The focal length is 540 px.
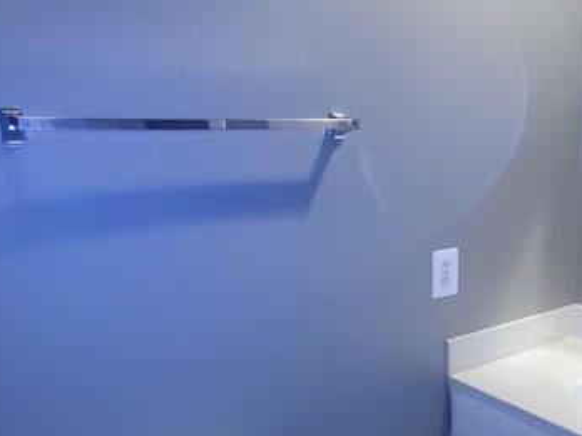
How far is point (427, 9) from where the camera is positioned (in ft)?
4.30

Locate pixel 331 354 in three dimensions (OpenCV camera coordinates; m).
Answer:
(0.10, 0.33, 1.25)

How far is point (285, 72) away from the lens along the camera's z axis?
116cm

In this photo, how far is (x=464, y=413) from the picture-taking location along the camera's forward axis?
4.48 feet

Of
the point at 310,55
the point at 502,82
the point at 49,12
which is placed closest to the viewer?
the point at 49,12

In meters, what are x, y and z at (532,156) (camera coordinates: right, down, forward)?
(0.70, -0.18, 1.51)

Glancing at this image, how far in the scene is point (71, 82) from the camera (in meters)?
1.00

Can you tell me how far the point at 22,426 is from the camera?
3.26 ft

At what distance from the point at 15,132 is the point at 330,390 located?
2.66 feet

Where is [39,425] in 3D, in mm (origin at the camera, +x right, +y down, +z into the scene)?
(-439, 372, 1005)

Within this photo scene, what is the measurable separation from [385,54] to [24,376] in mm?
974

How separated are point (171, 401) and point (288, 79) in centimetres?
70

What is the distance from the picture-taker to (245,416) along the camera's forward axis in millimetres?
1170

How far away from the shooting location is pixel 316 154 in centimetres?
120

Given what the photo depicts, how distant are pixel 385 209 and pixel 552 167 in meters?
0.63

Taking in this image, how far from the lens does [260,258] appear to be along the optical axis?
45.7 inches

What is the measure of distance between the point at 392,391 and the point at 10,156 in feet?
3.15

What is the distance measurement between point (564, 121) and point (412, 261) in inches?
27.1

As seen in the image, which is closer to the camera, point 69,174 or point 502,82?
point 69,174

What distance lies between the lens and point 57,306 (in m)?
1.01

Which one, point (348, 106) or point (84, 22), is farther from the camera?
point (348, 106)

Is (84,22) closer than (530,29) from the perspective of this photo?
Yes

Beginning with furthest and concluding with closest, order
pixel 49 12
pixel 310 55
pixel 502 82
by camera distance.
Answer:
1. pixel 502 82
2. pixel 310 55
3. pixel 49 12
